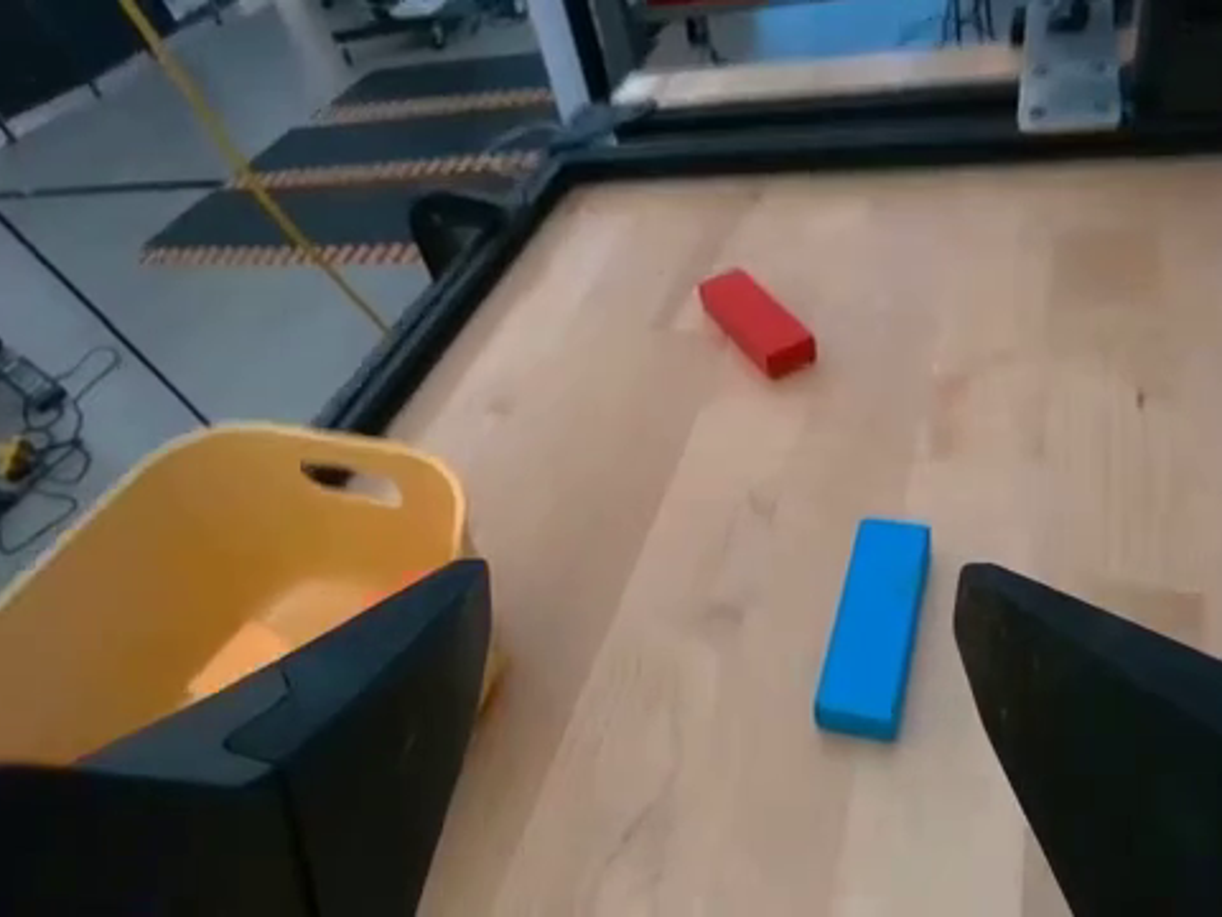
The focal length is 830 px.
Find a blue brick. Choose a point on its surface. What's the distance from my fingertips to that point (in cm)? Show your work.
Where the fingertips would meet: at (730, 612), depth ≈ 11.0 cm
Blue brick: at (874, 625), depth ≈ 26.0 cm
Forward = object depth − fingertip depth = 26.0 − 11.0 = 15.0 cm
Right of the fingertips ≈ 6.0 cm
Down from the fingertips ≈ 3.1 cm
Distance = √(forward² + right² + down²) = √(15.0² + 6.0² + 3.1²) = 16.5 cm
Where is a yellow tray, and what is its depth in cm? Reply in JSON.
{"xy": [217, 587], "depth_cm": 32.1}
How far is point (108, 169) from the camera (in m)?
3.58
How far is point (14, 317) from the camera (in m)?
2.91
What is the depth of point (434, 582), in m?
0.10
